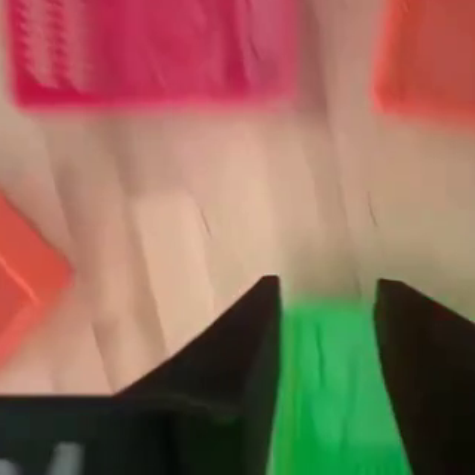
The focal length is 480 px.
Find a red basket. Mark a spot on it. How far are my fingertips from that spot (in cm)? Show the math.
Where the fingertips would meet: pixel (333, 292), depth: about 10.9 cm
Red basket: pixel (150, 21), depth: about 28.7 cm
Forward = object depth - fingertip depth = 28.7 - 10.9 = 17.8 cm
Right of the fingertips: about -9.2 cm
Down from the fingertips: about -13.2 cm
Straight-line distance = sqrt(forward^2 + right^2 + down^2) = sqrt(17.8^2 + (-9.2)^2 + (-13.2)^2) = 24.0 cm
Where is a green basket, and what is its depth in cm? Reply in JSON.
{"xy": [336, 423], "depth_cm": 30.4}
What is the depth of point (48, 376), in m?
0.342
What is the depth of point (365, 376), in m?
0.295
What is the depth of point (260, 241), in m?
0.295
